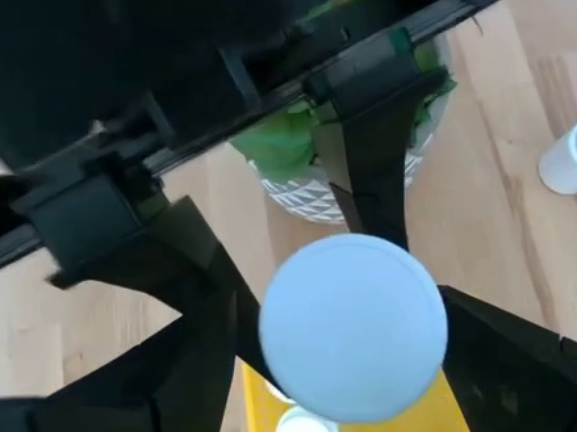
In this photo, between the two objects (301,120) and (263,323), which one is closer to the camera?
(263,323)

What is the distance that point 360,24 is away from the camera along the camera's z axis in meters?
0.11

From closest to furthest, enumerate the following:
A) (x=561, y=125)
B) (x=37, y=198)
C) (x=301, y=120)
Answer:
(x=37, y=198)
(x=301, y=120)
(x=561, y=125)

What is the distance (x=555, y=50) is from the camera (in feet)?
1.16

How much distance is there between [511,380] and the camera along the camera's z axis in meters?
0.07

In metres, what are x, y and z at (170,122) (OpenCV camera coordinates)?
(-0.027, -0.021, 0.097)

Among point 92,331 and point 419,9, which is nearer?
point 419,9

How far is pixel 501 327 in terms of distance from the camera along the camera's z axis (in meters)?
0.08

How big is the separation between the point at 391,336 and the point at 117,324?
1.049 ft

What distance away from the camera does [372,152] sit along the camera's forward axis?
0.12 metres

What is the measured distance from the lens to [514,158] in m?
0.34

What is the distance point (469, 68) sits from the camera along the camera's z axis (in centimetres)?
36.0

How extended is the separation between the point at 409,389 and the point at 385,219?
56mm

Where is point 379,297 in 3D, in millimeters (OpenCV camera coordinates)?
(18, 16, 82)

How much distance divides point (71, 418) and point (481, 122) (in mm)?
366

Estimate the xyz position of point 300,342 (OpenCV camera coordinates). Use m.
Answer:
(0.002, 0.024, 0.081)

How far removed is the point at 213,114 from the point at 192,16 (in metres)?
0.04

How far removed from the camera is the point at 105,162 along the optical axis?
105 mm

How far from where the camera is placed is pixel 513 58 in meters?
0.36

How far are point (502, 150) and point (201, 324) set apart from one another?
1.066 feet

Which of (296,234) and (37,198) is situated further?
(296,234)

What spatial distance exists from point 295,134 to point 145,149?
10.7 centimetres

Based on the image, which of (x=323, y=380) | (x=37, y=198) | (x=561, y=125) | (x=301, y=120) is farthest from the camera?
(x=561, y=125)
